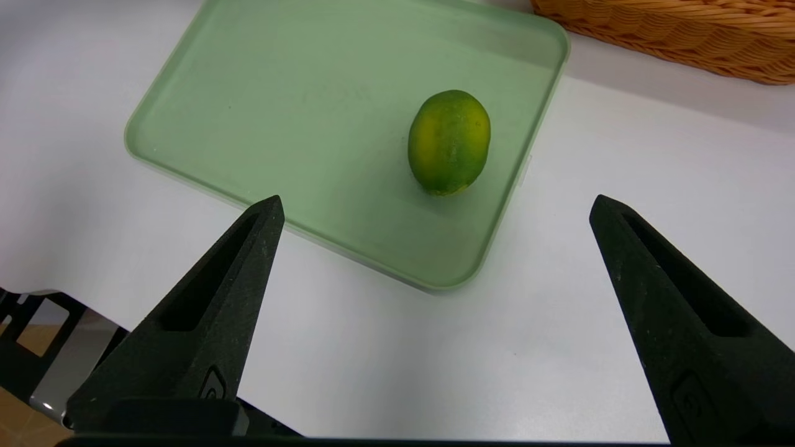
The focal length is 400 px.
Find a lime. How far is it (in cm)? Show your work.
Position in the image: (449, 142)
Endpoints: (441, 195), (456, 89)
Size in the image = sqrt((456 - 441)**2 + (195 - 89)**2) = 107 px
Real size ~ 8.2 cm
Distance from the camera = focal length * real size / size in the image = 400 * 8.2 / 107 = 30.7 cm
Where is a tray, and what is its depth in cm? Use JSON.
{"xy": [279, 125], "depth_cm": 39.2}
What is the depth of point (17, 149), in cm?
43.6
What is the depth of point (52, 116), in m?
0.441
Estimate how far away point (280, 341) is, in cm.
33.4
